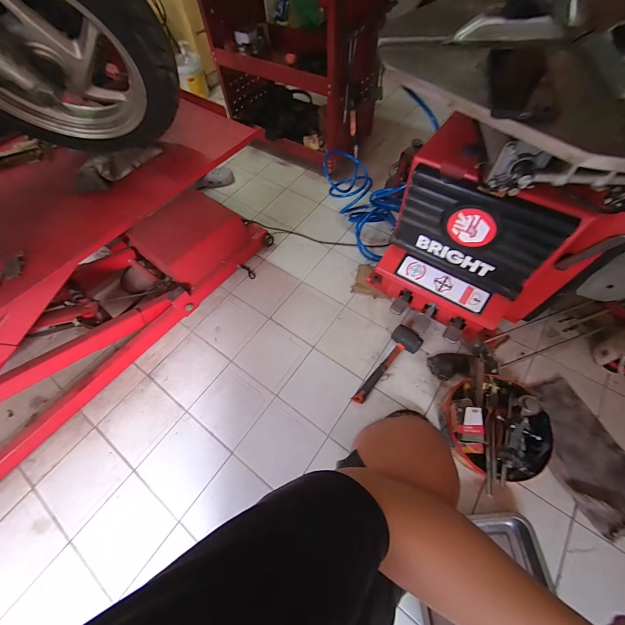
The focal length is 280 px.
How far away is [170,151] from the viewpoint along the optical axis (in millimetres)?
734

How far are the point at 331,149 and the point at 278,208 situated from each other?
1.110 ft

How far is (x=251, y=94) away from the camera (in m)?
1.543

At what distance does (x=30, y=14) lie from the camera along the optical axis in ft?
1.632

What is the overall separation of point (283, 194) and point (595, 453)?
1442mm

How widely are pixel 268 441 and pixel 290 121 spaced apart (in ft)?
4.855

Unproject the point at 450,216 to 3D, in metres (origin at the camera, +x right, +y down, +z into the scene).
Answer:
(0.312, -0.218, 0.645)

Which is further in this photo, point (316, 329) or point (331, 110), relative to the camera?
point (331, 110)

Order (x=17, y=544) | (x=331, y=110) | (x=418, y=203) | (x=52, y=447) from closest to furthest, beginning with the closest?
(x=418, y=203), (x=17, y=544), (x=52, y=447), (x=331, y=110)

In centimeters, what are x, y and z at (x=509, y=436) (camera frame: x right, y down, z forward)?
(50.9, 32.1, 73.7)

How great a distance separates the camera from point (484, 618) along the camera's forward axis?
254 mm

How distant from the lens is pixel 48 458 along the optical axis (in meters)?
0.831

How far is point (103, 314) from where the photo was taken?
3.053 ft

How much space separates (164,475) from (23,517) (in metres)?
0.366

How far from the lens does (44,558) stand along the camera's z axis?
2.338 ft

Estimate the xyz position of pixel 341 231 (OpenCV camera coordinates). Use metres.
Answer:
(0.123, -0.347, 1.223)

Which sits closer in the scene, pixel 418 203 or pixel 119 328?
pixel 418 203

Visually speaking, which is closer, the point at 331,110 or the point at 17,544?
the point at 17,544

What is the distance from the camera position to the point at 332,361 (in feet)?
3.112

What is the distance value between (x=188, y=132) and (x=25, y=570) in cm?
119.3

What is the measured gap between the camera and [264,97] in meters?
1.576

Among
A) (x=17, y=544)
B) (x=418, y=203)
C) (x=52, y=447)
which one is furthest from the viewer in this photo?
(x=52, y=447)

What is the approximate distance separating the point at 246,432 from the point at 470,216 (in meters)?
0.812
